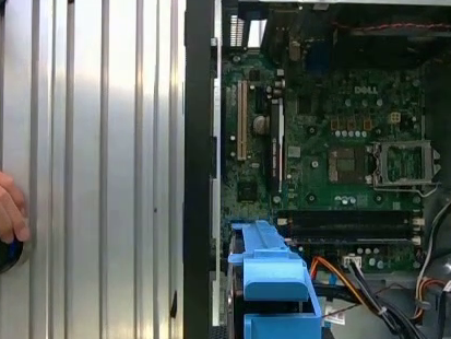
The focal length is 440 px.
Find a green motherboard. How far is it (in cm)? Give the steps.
Position in the image: (340, 147)
Opposite edges: (320, 254), (323, 74)
Span in pixels = sqrt((323 - 320)**2 + (254 - 74)**2) = 180 px
Actual span ~ 19.9 cm
Depth = focal length * actual span / span in pixels = 440 * 19.9 / 180 = 48.6 cm
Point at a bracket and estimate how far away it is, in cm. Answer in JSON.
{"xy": [274, 332], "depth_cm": 11.4}
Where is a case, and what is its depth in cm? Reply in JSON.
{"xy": [200, 131], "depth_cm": 32.1}
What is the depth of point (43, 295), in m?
0.488
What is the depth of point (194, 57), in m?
0.323
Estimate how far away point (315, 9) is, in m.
0.345
